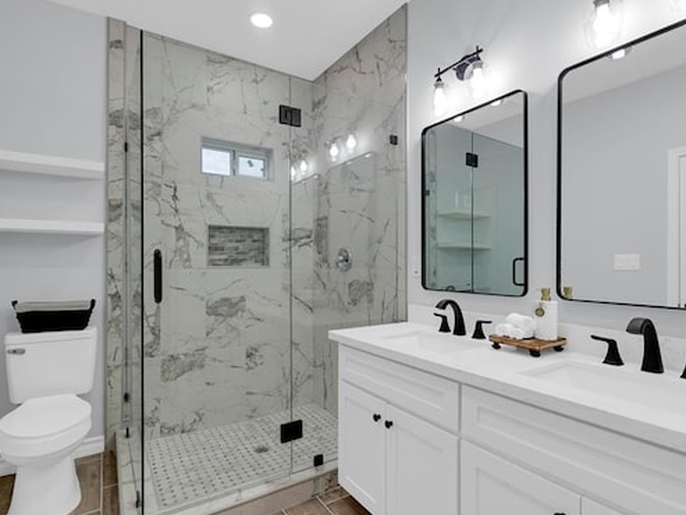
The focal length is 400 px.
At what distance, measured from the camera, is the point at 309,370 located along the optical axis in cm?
255

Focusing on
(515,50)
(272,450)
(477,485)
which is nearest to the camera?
(477,485)

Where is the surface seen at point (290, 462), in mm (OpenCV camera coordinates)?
(-287, 1106, 2132)

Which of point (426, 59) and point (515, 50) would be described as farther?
point (426, 59)

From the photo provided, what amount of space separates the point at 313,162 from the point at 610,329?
182 centimetres

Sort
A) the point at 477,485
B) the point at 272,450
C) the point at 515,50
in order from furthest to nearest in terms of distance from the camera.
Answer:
the point at 272,450 > the point at 515,50 > the point at 477,485

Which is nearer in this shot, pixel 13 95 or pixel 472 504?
pixel 472 504

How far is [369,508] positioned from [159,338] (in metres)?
1.33

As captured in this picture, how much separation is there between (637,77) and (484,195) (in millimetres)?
715

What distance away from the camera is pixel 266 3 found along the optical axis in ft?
7.85

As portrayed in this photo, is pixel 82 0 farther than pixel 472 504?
Yes

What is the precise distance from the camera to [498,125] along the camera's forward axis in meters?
1.86

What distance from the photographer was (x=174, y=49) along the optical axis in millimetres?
2034

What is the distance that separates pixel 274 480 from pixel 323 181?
175 centimetres

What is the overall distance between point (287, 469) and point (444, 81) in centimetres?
224

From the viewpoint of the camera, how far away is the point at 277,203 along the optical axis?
8.17 feet

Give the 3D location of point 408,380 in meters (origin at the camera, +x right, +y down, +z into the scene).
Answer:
(0.25, 0.48, 1.54)

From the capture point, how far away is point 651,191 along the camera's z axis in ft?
4.48

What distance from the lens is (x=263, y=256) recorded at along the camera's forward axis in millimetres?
2504

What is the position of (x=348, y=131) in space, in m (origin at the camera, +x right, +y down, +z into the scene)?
(0.03, -0.82, 2.60)

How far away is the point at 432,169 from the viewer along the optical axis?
2225 mm

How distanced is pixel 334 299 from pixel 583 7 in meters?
1.90

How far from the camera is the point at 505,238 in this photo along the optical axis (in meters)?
1.83
